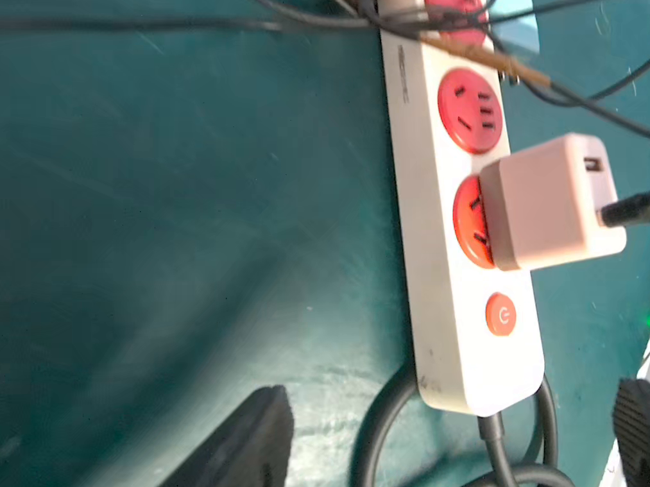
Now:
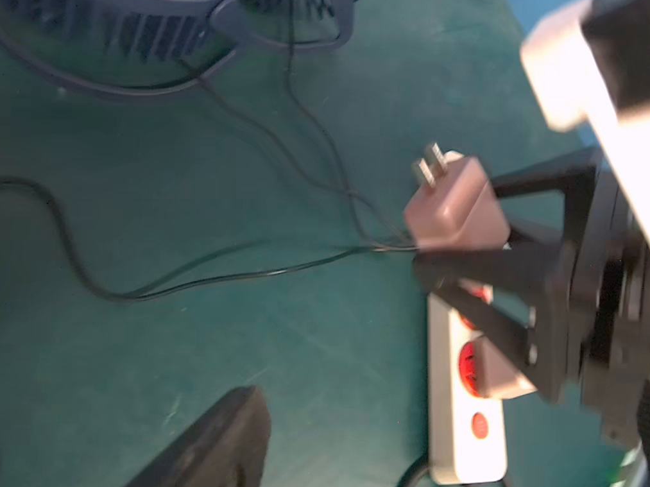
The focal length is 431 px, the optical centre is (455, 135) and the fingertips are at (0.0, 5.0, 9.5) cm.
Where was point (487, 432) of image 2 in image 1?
[513, 324]
